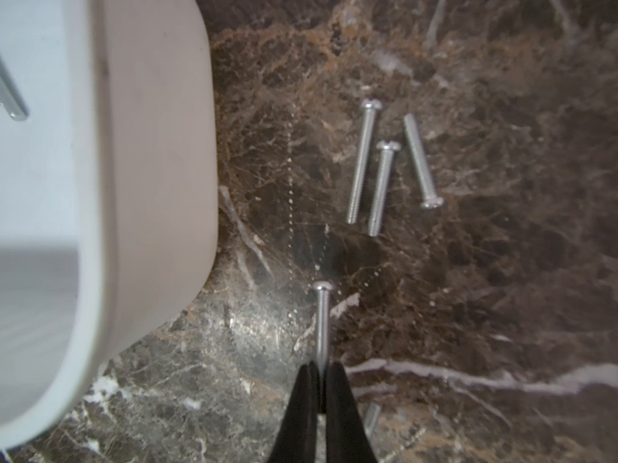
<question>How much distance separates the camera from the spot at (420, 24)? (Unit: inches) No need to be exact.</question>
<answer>4 in.</answer>
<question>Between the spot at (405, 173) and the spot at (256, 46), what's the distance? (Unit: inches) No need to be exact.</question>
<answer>3 in.</answer>
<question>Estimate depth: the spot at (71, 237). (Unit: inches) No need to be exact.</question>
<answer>5 in.</answer>
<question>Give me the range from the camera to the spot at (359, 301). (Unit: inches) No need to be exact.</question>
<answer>4 in.</answer>
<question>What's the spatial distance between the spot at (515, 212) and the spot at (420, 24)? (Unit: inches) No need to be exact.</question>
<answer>3 in.</answer>
